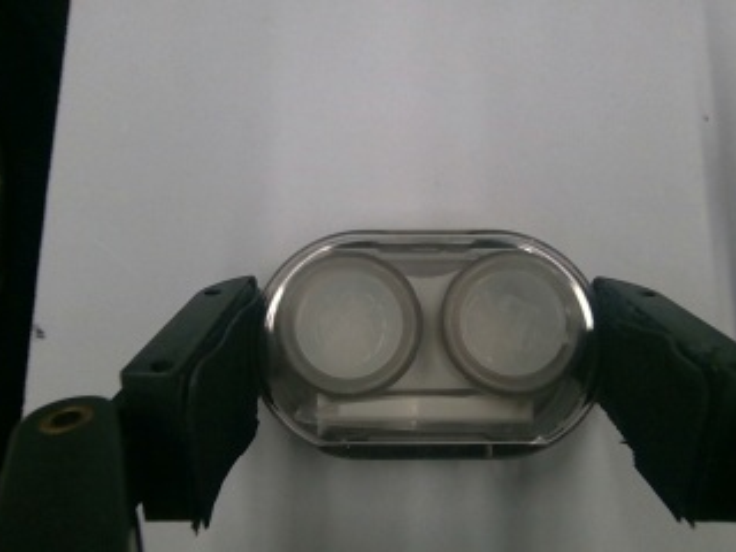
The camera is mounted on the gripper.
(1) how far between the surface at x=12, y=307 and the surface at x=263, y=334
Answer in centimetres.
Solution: roughly 11.1 centimetres
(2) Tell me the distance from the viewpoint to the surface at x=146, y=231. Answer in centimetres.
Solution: roughly 11.2 centimetres
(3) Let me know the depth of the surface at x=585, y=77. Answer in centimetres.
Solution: roughly 11.3 centimetres
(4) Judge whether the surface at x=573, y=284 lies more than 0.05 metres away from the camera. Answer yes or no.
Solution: yes
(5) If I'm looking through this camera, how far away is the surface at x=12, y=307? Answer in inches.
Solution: roughly 5.9 inches
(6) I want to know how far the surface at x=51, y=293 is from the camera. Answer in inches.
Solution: roughly 4.4 inches
